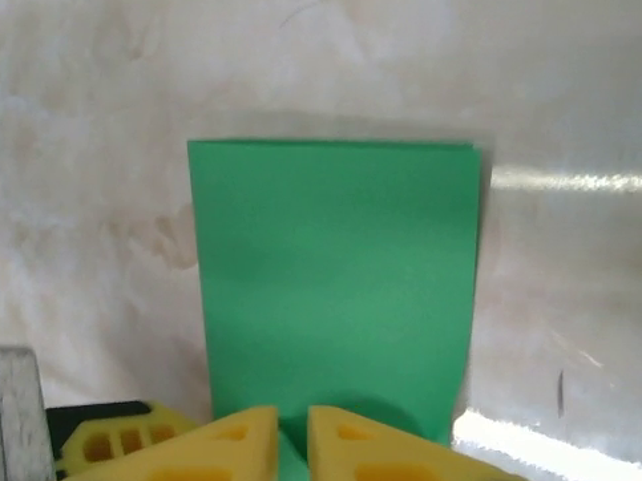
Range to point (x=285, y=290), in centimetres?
About 16.8 centimetres from the camera.
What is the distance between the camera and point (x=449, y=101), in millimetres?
Close to 133 millimetres.
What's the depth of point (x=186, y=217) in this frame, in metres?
That's 0.197 metres.
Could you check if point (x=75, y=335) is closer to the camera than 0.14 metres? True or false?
False.
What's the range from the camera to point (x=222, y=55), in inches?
Roughly 6.9 inches from the viewpoint.
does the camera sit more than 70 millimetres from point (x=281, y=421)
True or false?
True.
